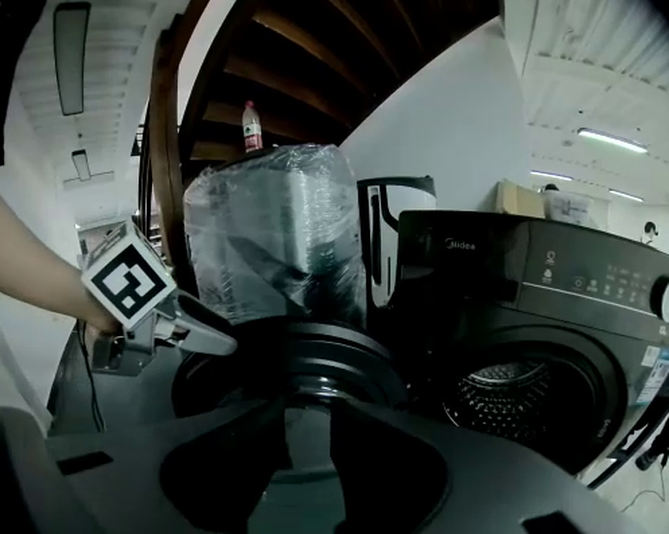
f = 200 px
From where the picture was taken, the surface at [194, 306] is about 24 cm away.
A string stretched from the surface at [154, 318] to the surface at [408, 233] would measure 39 cm.
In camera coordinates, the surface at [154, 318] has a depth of 15 cm.
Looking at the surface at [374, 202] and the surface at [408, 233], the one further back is the surface at [374, 202].
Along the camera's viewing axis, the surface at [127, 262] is 13 cm out.
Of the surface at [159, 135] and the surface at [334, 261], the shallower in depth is the surface at [334, 261].
